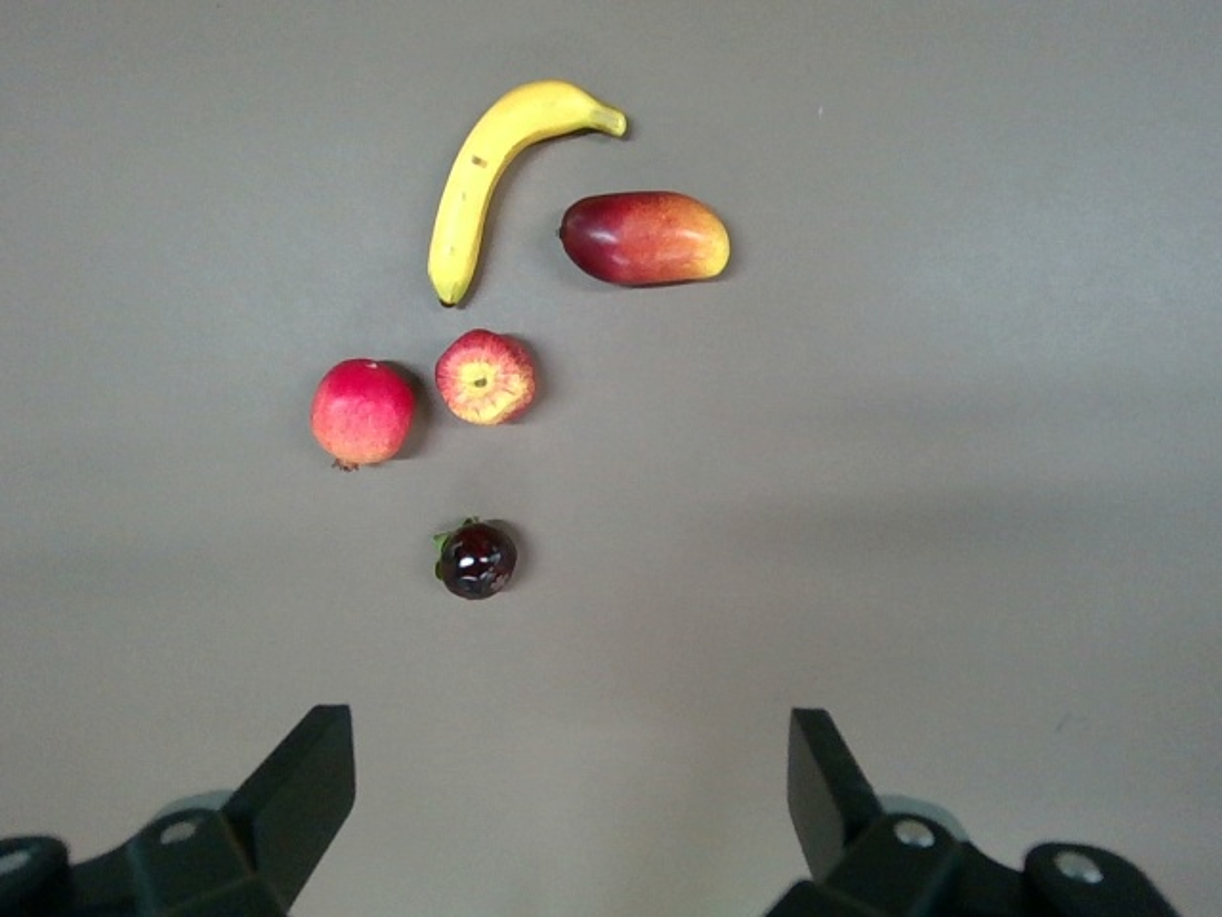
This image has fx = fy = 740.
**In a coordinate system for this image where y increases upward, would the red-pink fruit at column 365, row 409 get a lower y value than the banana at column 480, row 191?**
yes

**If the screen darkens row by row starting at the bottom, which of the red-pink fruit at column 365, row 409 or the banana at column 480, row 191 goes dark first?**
the red-pink fruit

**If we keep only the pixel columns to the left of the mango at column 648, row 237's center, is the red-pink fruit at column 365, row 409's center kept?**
yes

